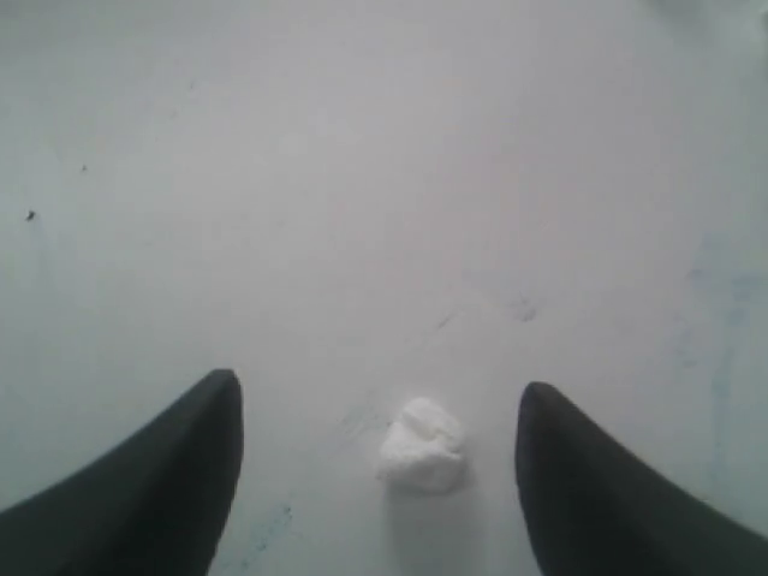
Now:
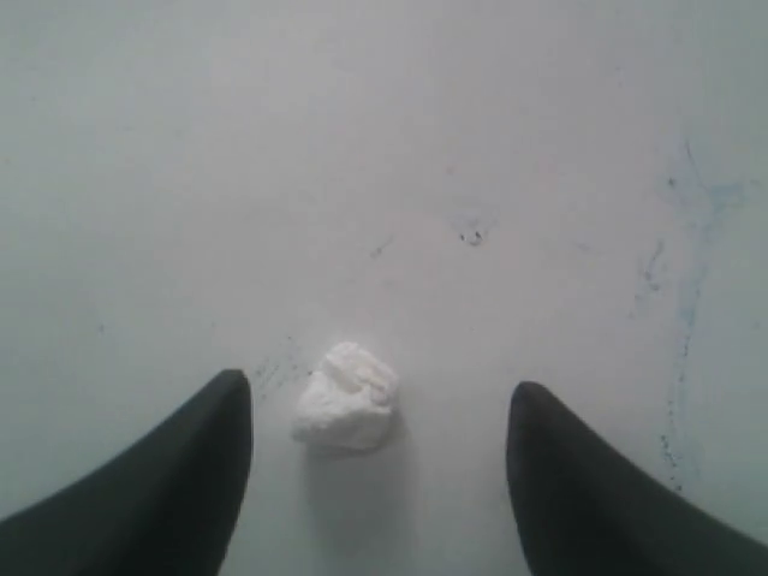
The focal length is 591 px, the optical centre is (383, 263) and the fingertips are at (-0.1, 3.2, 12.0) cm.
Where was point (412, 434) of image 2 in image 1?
[478, 481]
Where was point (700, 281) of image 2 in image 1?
[728, 359]
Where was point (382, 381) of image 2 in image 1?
[452, 432]
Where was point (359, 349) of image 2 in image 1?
[432, 404]
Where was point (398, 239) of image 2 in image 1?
[462, 314]
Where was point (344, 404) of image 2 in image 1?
[421, 449]
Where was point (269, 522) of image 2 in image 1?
[355, 550]
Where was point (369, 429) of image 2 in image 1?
[443, 472]
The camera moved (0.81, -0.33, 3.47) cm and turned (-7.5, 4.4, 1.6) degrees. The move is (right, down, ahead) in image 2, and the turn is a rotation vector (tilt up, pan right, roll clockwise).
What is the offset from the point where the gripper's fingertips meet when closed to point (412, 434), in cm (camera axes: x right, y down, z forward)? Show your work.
Match in image 1: (478, 481)
Lens distortion: small
Corrected for the turn = (478, 481) rotated by (7.5, -4.4, -1.6) degrees = (434, 393)
Shift in y = 393 - 434 = -41 px
Pixels from centre = 393 - 263 = 130 px
Depth = (focal length * move down - pixels from centre * move ahead) / shift = (591 * (-0.33) - 130 * 3.47) / (-41) = (-195.03 - 451.1) / (-41) = -646.13 / (-41) = 15.8 cm
Right of the camera = (x - centre x) * depth / focal length = (412 - 383) * 15.8 / 591 = 0.8 cm
Down from the camera = (y - centre y) * depth / focal length = (434 - 263) * 15.8 / 591 = 4.6 cm
Offset = (right, down, depth) - fingertips = (0.8, 4.6, 15.8) - (-0.1, 3.2, 12.0) = (0.9, 1.4, 3.8) cm
If I closed now, would that point be between the fingertips? no
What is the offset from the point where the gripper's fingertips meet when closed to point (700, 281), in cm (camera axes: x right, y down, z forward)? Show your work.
Match in image 1: (728, 359)
Lens distortion: small
Corrected for the turn = (728, 359) rotated by (7.5, -4.4, -1.6) degrees = (668, 270)
Shift in x = 668 - 700 = -32 px
Pixels from centre = 668 - 383 = 285 px
Depth = (focal length * move right - pixels from centre * move ahead) / shift = (591 * 0.81 - 285 * 3.47) / (-32) = (478.71 - 988.95) / (-32) = -510.24 / (-32) = 15.9 cm
Right of the camera = (x - centre x) * depth / focal length = (700 - 383) * 15.9 / 591 = 8.5 cm
Down from the camera = (y - centre y) * depth / focal length = (281 - 263) * 15.9 / 591 = 0.5 cm
Offset = (right, down, depth) - fingertips = (8.5, 0.5, 15.9) - (-0.1, 3.2, 12.0) = (8.6, -2.7, 3.9) cm
If I closed now, would that point be between the fingertips? no
